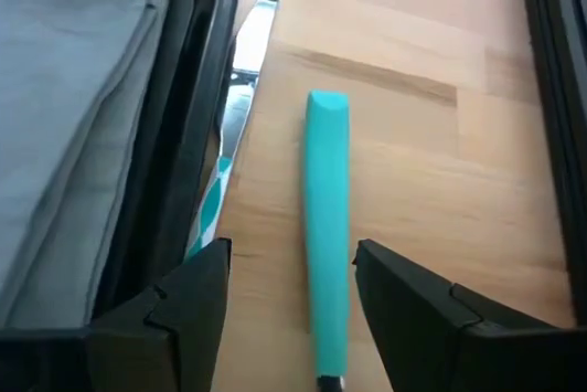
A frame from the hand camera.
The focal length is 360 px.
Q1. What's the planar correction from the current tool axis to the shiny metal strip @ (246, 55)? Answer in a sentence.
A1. The in-plane displacement from the gripper axis to the shiny metal strip @ (246, 55) amounts to 2 cm left and 6 cm up.

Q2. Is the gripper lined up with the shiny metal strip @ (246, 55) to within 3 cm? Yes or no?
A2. No

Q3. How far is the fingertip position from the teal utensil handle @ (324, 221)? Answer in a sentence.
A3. The teal utensil handle @ (324, 221) sits 3 cm from the gripper's fingertips.

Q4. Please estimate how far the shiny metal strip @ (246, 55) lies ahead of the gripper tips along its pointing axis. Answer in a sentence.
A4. The shiny metal strip @ (246, 55) lies ahead of the gripper tips, along the gripper axis, by 9 cm.

